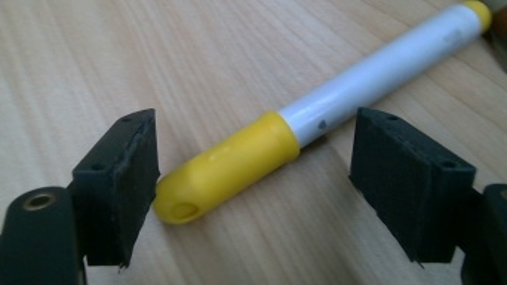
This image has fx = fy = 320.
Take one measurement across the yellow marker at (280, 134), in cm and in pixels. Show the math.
Real size ≈ 14.0 cm
Edge pixels: (155, 212), (487, 7)
Size in the image = √((487 − 155)² + (212 − 7)²) = 390 px
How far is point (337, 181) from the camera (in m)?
0.11
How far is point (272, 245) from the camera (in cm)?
10.0
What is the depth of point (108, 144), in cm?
7.2
